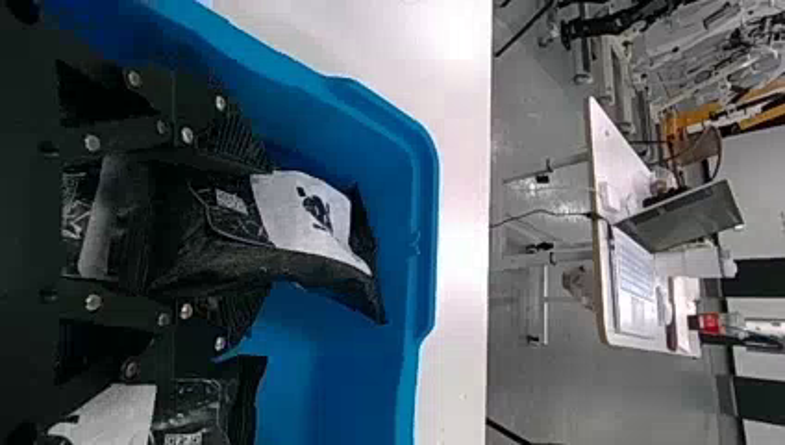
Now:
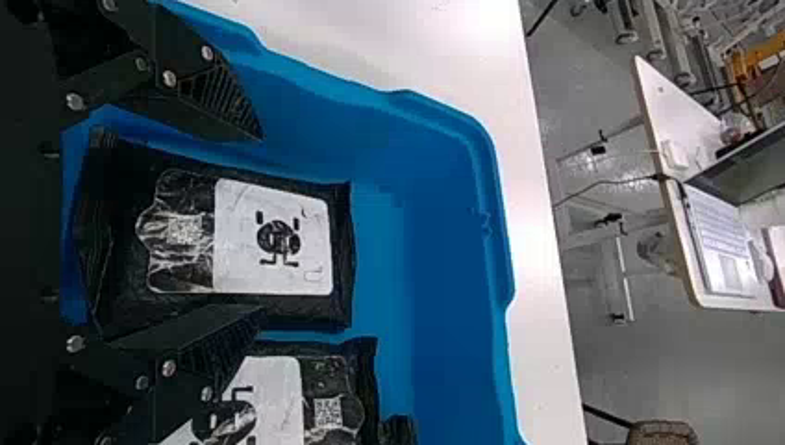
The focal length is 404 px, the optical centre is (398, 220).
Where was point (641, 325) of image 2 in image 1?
[552, 350]
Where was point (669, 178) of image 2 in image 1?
[601, 219]
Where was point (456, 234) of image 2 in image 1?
[381, 248]
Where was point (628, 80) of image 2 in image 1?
[579, 118]
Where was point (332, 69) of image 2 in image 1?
[275, 38]
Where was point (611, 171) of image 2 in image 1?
[550, 200]
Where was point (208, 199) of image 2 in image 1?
moved
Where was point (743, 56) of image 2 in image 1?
[675, 118]
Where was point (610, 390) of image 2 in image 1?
[515, 408]
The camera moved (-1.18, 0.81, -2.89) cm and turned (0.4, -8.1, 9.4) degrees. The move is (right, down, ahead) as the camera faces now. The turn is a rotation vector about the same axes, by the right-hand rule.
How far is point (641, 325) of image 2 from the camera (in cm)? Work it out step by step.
In image 1: (552, 350)
Lens distortion: small
With the camera's turn undone = (552, 350) rotated by (-0.4, 8.1, -9.4) degrees = (643, 329)
Shift in y = 329 - 325 = 4 px, too small to triangulate
Estimated depth ≈ 212.6 cm
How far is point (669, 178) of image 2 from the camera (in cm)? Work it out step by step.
In image 1: (601, 219)
Lens distortion: small
With the camera's turn undone = (601, 219) rotated by (-0.4, 8.1, -9.4) degrees = (675, 181)
Shift in x = 675 - 669 = 6 px, too small to triangulate
Estimated depth ≈ 84.5 cm
